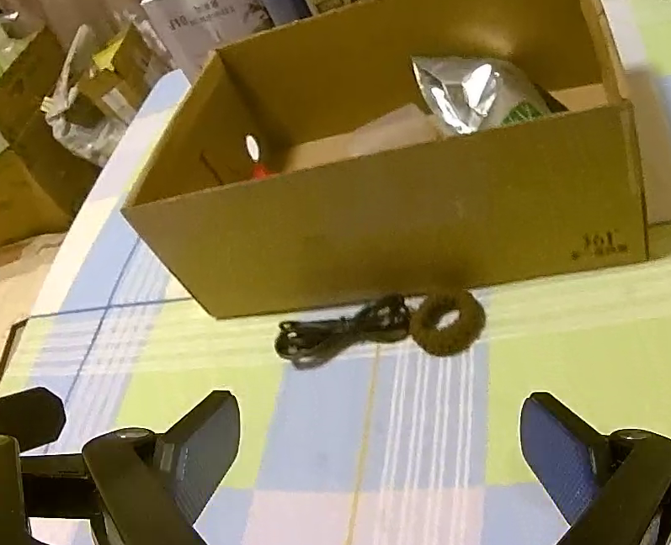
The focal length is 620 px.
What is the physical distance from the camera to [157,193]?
456 mm

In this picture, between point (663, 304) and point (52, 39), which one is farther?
point (52, 39)

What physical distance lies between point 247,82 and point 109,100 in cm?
81.6

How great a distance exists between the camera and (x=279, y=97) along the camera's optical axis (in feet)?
1.900

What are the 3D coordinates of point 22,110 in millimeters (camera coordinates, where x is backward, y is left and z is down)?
(-1253, 704, -353)

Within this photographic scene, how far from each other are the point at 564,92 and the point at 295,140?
10.41 inches

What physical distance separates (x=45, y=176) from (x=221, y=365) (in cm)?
103.2

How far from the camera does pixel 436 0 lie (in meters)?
0.473

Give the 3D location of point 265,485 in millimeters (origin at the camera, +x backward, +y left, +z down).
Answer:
(-384, 45, 135)

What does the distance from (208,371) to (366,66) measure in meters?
0.292

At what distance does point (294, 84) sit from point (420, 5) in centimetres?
14.4

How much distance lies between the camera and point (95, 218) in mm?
704

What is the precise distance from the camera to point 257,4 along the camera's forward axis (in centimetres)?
57.8

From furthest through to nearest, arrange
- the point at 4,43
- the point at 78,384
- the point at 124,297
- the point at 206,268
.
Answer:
the point at 4,43
the point at 124,297
the point at 78,384
the point at 206,268

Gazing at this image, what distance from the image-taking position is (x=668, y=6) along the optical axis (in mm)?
539

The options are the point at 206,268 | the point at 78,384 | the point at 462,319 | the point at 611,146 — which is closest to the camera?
the point at 611,146

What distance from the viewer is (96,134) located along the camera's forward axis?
129.8 cm

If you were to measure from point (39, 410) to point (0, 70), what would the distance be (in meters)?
1.516

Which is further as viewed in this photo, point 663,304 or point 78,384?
point 78,384

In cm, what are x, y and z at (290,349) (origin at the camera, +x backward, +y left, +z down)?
(-43.6, 3.2, 5.3)

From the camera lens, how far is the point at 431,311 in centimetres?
41.1

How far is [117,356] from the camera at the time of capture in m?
0.529

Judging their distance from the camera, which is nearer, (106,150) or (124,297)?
(124,297)
